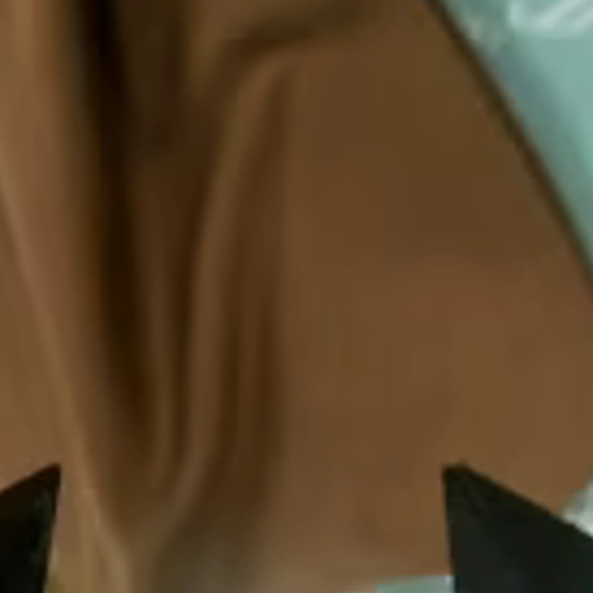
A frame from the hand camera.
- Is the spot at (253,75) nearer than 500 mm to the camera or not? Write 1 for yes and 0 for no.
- 1
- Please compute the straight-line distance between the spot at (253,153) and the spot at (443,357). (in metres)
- I'd say 0.068 m.
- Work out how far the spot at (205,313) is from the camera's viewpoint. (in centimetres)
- Its depth is about 26.7 cm.
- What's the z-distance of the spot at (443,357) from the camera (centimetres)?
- 22.6 cm, roughly.
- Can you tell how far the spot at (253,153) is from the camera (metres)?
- Depth: 0.244 m.
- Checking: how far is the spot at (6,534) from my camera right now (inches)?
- Looks like 6.3 in.
